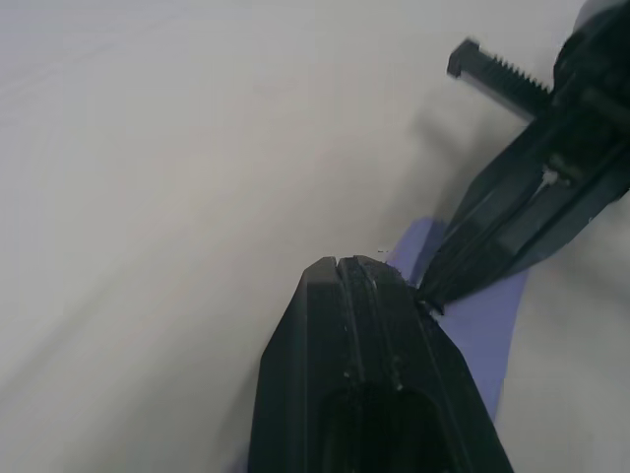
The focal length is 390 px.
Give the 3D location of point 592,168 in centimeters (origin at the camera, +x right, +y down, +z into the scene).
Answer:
(7.9, -1.9, 10.9)

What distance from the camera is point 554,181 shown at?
110 mm

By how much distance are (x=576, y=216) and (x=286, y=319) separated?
0.291ft

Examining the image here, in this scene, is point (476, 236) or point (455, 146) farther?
point (455, 146)

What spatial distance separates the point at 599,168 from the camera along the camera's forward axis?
0.11 meters

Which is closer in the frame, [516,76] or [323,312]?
[323,312]

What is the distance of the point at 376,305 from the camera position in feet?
0.22

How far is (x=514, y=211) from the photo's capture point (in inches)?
4.33

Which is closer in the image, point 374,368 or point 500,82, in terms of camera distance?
point 374,368

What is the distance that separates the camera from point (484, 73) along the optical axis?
0.14m

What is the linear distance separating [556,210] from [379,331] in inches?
2.99

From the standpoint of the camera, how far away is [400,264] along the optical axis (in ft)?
0.42

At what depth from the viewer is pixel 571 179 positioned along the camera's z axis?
0.11 metres

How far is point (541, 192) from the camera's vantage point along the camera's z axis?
11.0cm

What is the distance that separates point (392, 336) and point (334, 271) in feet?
0.06

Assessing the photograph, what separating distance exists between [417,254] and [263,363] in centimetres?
7.6

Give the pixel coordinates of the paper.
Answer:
(484, 317)

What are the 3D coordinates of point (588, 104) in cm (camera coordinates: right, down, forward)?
(8.0, -3.8, 11.2)
